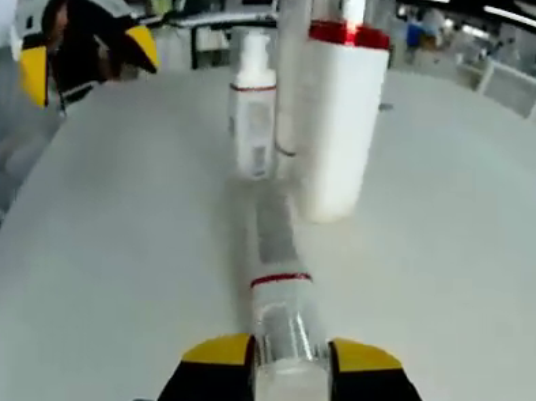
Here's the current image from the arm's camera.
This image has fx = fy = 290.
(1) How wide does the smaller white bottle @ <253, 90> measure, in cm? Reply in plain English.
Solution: Edge to edge, the smaller white bottle @ <253, 90> spans 2.9 cm.
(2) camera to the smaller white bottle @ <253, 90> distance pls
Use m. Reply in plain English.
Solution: From the lens, the smaller white bottle @ <253, 90> is about 0.175 m away.
